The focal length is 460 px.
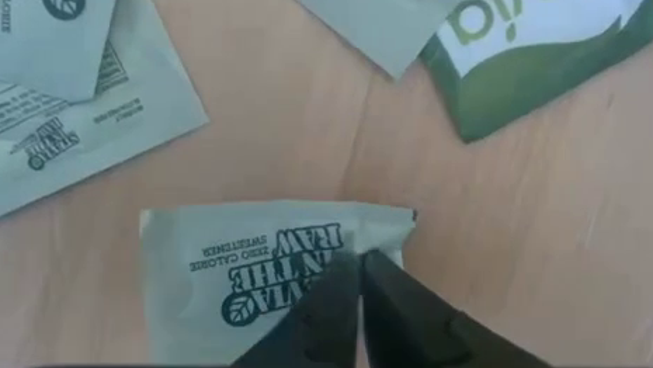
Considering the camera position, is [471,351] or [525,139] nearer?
[471,351]

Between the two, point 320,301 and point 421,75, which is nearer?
point 320,301

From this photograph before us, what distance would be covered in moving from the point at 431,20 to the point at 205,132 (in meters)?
0.055

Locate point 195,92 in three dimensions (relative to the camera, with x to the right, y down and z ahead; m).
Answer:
(-0.029, -0.020, 0.101)

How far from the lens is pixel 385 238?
10.8 centimetres

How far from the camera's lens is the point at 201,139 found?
10.3 cm

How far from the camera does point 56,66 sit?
0.098 m

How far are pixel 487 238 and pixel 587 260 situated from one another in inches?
1.02

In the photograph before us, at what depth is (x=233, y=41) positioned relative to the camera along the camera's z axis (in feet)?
0.329

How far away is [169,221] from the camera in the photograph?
10.5cm

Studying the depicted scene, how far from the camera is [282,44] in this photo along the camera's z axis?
0.101 meters

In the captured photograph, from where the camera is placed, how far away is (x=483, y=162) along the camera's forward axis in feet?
0.354

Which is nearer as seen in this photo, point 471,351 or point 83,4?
point 471,351

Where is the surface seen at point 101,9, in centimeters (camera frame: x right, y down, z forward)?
(-4.7, -3.7, 9.7)

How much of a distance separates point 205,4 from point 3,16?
0.043m

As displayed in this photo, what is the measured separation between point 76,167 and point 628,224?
0.426 feet

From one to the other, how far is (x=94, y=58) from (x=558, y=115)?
4.07 inches

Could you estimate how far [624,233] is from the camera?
0.113 metres

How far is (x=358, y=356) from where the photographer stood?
11.3cm

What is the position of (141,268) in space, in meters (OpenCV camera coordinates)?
(-0.044, 0.020, 0.106)
